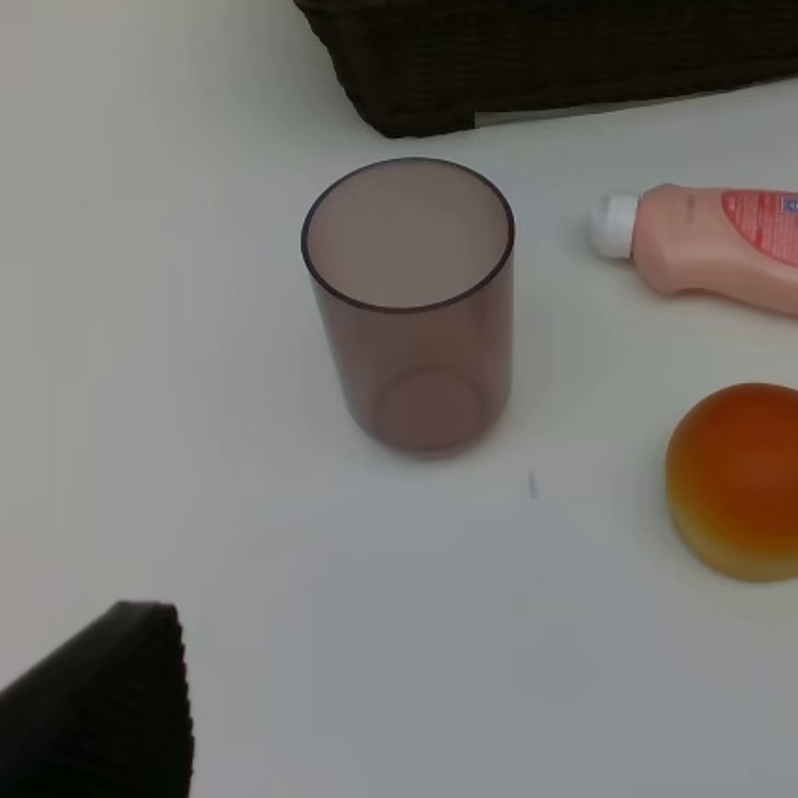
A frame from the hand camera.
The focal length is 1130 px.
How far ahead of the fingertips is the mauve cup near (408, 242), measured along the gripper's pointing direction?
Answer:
About 27.3 centimetres along the axis.
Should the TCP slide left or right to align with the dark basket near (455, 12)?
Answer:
Left!
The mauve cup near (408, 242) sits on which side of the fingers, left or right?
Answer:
From what I can see, left.
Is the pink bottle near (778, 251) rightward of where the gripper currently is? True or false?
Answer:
True.
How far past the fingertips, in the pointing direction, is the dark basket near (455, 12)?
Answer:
38.0 centimetres or so.
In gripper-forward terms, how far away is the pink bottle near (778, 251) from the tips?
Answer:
Looks like 32.6 centimetres.
